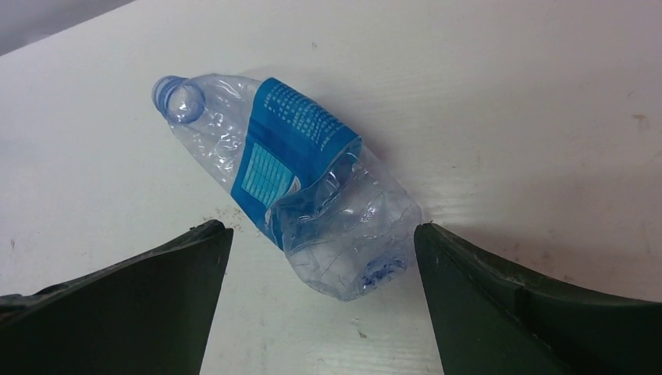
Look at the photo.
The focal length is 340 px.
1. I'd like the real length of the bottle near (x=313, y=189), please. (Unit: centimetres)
15.5 cm.
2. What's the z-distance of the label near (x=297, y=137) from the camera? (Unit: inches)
6.9 in.
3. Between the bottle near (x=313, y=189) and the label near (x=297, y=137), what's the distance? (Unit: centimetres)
2.8 cm.
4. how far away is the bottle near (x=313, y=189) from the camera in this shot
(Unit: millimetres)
174 mm.
